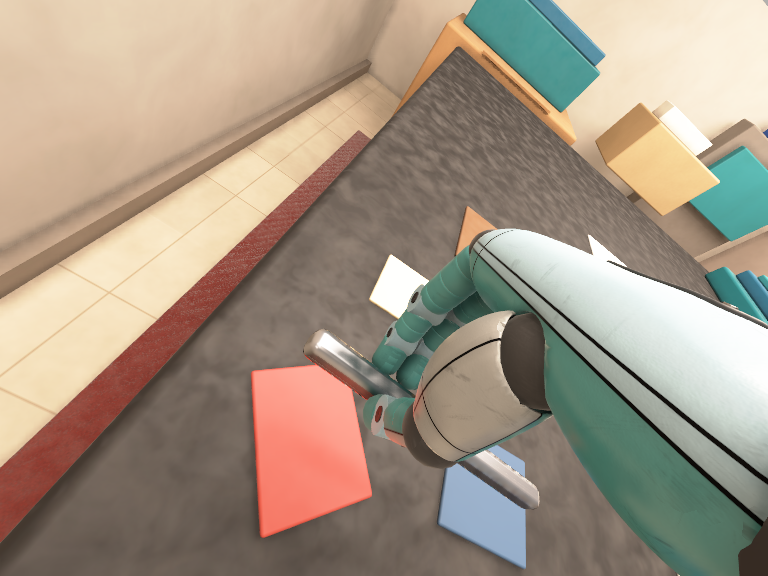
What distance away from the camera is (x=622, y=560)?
412mm

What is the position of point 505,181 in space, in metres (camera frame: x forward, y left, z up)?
(0.906, -0.352, 0.309)

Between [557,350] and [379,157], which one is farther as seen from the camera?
[379,157]

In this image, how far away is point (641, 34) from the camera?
206.1 centimetres

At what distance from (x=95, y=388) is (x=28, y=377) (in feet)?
0.445

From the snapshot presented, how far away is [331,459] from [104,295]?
3.228ft

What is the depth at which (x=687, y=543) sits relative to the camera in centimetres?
4.8

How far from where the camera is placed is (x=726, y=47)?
199.0 centimetres

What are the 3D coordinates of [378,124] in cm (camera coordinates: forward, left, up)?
(229.8, 4.0, 120.2)

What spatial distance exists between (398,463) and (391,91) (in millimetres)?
3061

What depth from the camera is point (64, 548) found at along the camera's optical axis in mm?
191

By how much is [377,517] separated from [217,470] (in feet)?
0.487

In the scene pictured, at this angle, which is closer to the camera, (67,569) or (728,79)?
(67,569)

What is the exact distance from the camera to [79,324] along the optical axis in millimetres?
839

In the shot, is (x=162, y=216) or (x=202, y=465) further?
(x=162, y=216)

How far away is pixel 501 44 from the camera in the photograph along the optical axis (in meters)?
1.693

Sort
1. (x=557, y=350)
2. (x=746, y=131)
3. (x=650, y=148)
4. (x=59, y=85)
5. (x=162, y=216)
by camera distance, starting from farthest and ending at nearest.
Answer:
(x=746, y=131)
(x=650, y=148)
(x=162, y=216)
(x=59, y=85)
(x=557, y=350)

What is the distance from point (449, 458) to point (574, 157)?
6.238ft

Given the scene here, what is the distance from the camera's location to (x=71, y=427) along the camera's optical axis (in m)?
0.723

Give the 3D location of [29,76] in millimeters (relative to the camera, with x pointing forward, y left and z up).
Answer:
(607, 688, 410)

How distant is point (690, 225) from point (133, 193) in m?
3.672

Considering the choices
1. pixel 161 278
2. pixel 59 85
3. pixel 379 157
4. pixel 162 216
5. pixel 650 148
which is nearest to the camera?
pixel 379 157

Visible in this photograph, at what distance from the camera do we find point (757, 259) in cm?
254.3
